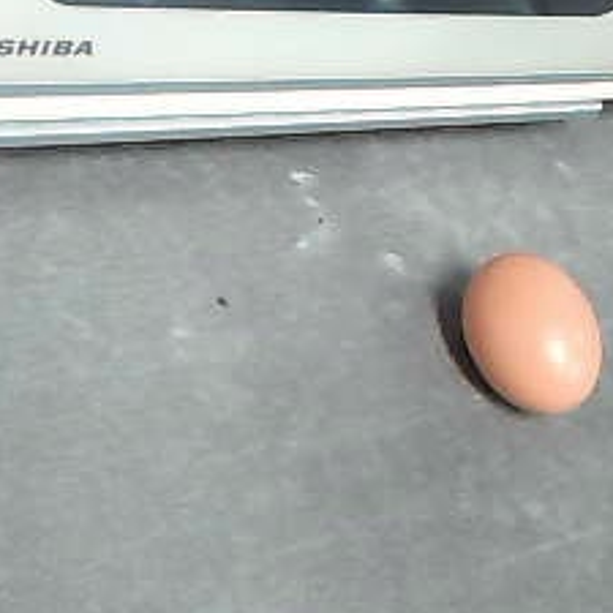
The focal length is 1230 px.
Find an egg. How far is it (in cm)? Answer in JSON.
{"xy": [529, 322], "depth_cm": 41.4}
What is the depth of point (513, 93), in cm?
47.5
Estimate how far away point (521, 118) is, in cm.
49.5
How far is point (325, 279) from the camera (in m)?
0.424
